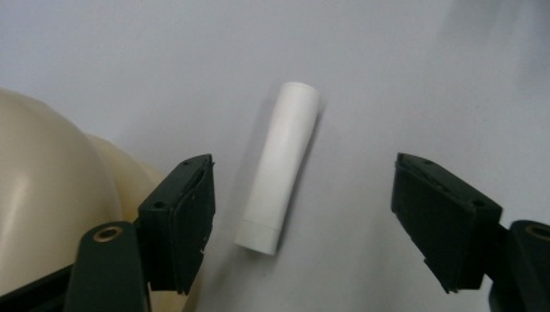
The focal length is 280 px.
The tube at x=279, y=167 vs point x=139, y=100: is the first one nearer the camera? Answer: yes
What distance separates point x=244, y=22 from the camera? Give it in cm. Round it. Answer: About 20 centimeters.
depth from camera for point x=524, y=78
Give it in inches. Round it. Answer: About 7 inches from the camera.
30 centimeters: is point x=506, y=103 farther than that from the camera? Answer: no
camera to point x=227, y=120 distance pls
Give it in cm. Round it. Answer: Somewhere near 17 centimeters.
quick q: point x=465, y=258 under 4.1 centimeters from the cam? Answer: no
